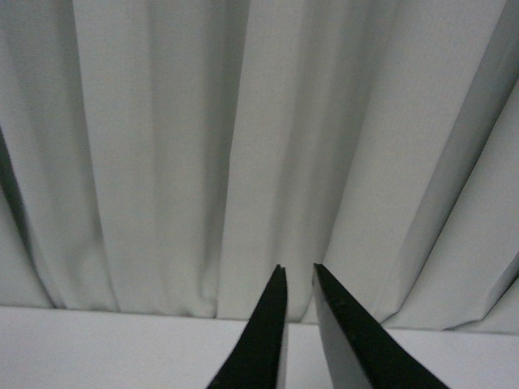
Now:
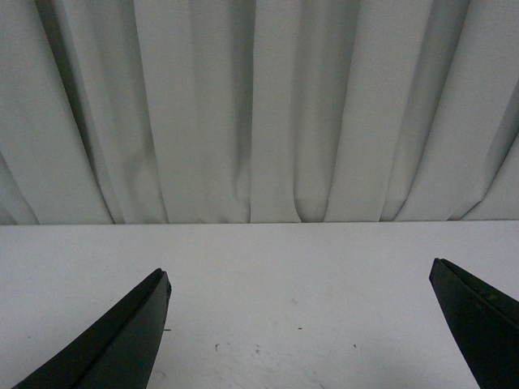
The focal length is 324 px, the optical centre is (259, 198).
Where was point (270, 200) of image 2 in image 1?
[241, 301]
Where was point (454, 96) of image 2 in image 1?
[467, 220]
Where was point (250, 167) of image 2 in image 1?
[219, 266]
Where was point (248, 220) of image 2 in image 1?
[214, 315]
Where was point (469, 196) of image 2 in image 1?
[469, 311]
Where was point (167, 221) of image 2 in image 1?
[118, 310]
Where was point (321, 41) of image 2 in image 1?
[316, 145]
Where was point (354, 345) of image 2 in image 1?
out of view
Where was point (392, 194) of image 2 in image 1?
[383, 304]
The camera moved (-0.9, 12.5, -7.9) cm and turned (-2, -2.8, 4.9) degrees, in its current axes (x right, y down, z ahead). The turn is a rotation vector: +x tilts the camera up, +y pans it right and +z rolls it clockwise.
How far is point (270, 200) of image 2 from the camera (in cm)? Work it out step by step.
Match in image 1: (241, 301)
Lens distortion: small
Without the rotation = (241, 301) rotated by (2, 2.8, -4.9) degrees = (265, 289)
Shift in y = 289 − 200 = 89 px
Pixels from centre = 289 − 198 = 91 px
Depth = (focal length × move down − pixels from centre × move ahead) / shift = (324 × 12.5 − 91 × (-7.9)) / 89 = (4050 − (-718.9)) / 89 = 4768.9 / 89 = 53.6 cm
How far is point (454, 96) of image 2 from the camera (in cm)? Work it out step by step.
Match in image 1: (467, 220)
Lens distortion: small
Without the rotation = (467, 220) rotated by (2, 2.8, -4.9) degrees = (491, 190)
Shift in y = 190 − 96 = 94 px
Pixels from centre = 190 − 198 = -8 px
Depth = (focal length × move down − pixels from centre × move ahead) / shift = (324 × 12.5 − (-8) × (-7.9)) / 94 = (4050 − 63.2) / 94 = 3986.8 / 94 = 42.4 cm
